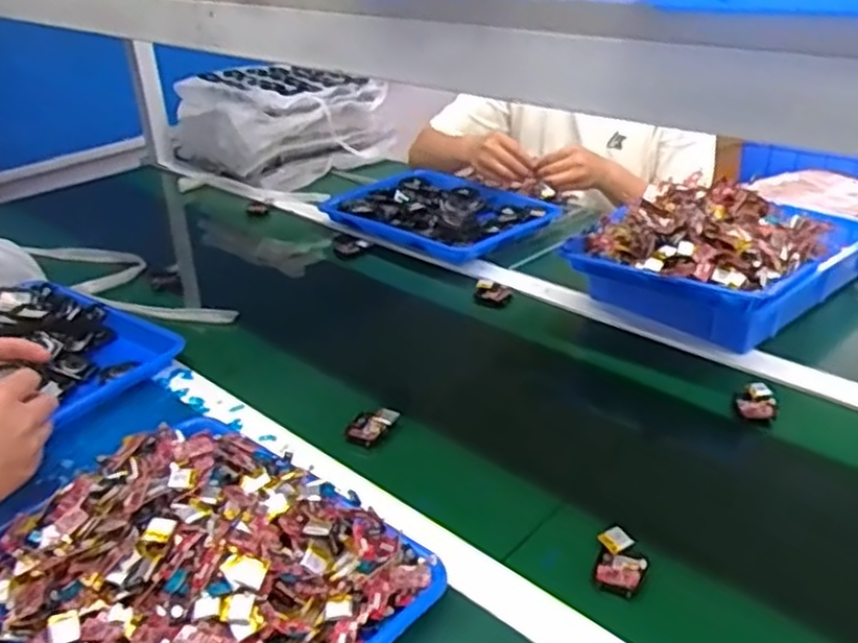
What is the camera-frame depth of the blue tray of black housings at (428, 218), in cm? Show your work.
Edge pixels: (320, 206), (561, 212)
Physical size across the line of sight ≈ 37.2 cm
Size in pixels = √((561 - 320)² + (212 - 206)²) = 241 px
Focal length ≈ 780 px
Depth = focal length × physical size / size in pixels = 780 × 37.2 / 241 = 120.4 cm
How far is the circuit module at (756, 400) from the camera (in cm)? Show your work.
Edge pixels: (733, 403), (777, 403)
Physical size across the line of sight ≈ 4.5 cm
Size in pixels = 777 - 733 = 44 px
Depth = focal length × physical size / size in pixels = 780 × 4.5 / 44 = 79.8 cm
